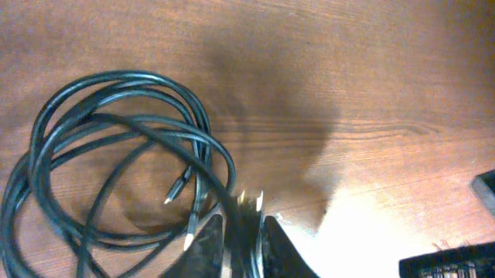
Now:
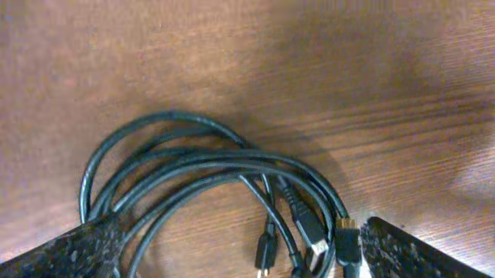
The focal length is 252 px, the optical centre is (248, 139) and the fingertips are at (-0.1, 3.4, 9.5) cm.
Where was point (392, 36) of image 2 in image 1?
[278, 78]
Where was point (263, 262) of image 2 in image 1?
[172, 194]
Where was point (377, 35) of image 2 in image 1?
[269, 75]
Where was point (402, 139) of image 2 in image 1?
[277, 142]
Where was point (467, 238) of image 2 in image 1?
[309, 209]
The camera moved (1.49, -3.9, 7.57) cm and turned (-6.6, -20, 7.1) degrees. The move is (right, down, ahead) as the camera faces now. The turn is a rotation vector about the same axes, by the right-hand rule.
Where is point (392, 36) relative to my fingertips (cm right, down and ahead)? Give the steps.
In image 1: (278, 78)
Lens distortion: small, but the shift is too small to rely on once the turn is undone
Depth: about 19.1 cm
Right of the camera: about 11.1 cm
Down from the camera: about -7.9 cm
From the fingertips = (right, down, depth) - fingertips = (11.1, -7.9, 19.1) - (-0.1, 3.4, 9.5) = (11.2, -11.3, 9.6) cm
Between the fingers? no
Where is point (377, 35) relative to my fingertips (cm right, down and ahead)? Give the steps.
In image 1: (269, 75)
Lens distortion: small
Corrected for the turn = (269, 75) rotated by (6.6, 20, -7.1) degrees = (355, 27)
Shift in x = 355 - 377 = -22 px
Pixels from centre = 355 - 248 = 107 px
Depth = (focal length * move right - pixels from centre * move ahead) / shift = (252 * 1.49 - 107 * 7.57) / (-22) = (375.48 - 809.99) / (-22) = -434.51 / (-22) = 19.8 cm
Right of the camera: about 10.3 cm
Down from the camera: about -8.3 cm
From the fingertips = (right, down, depth) - fingertips = (10.3, -8.3, 19.8) - (-0.1, 3.4, 9.5) = (10.4, -11.7, 10.3) cm
Between the fingers? no
